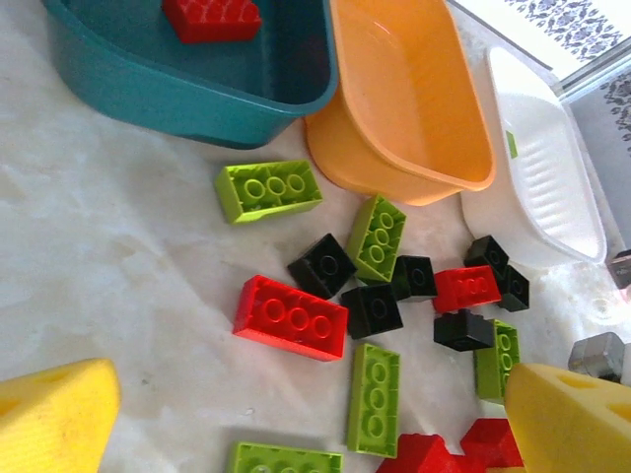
**Question:** distance camera the oblong red brick @ 292,317
(in millimeters) Tell me briefly.
**Answer:** The oblong red brick @ 292,317 sits 225 mm from the camera.

**Question:** Camera-wise, the spot at pixel 227,274 or the spot at pixel 515,428, which is closer? Answer in a sentence.
**Answer:** Of the spot at pixel 227,274 and the spot at pixel 515,428, the lower depth value goes to the spot at pixel 515,428.

**Question:** Could you tell me how far apart the spot at pixel 515,428 and the spot at pixel 227,274 really are? (in millimeters) Answer in a sentence.
**Answer:** The spot at pixel 515,428 and the spot at pixel 227,274 are 172 mm apart.

**Question:** Of the spot at pixel 545,99 and the spot at pixel 425,206, which lies nearer to the camera? Answer in a sentence.
**Answer:** Of the two, the spot at pixel 545,99 and the spot at pixel 425,206, the one nearest the camera is the spot at pixel 425,206.

**Question:** At what distance from the camera does the spot at pixel 235,382 appear? (in millimeters) Answer in a sentence.
**Answer:** The estimated depth of the spot at pixel 235,382 from the camera is 211 mm.

**Question:** Work out how far the spot at pixel 571,89 is from the camera's viewpoint. (in millimeters) Answer in a sentence.
**Answer:** Seen from the camera, the spot at pixel 571,89 lies at a depth of 773 mm.

